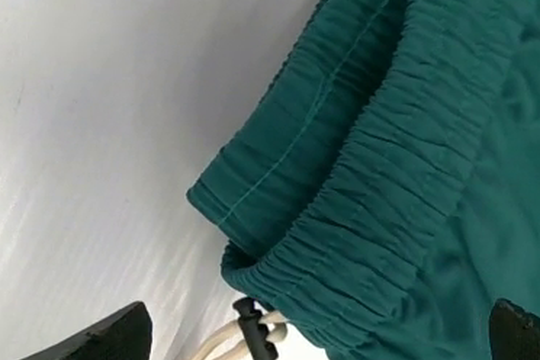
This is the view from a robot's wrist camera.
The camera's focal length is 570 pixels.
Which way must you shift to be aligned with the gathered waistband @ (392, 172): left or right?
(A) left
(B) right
(B) right
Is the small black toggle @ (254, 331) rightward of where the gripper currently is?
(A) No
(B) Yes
(A) No
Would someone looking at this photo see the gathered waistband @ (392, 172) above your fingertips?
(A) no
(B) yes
(B) yes
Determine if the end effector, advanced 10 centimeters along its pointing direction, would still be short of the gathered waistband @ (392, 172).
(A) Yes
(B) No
(B) No
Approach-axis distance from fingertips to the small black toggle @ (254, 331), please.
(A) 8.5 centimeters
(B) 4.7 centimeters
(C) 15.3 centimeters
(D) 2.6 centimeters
(D) 2.6 centimeters
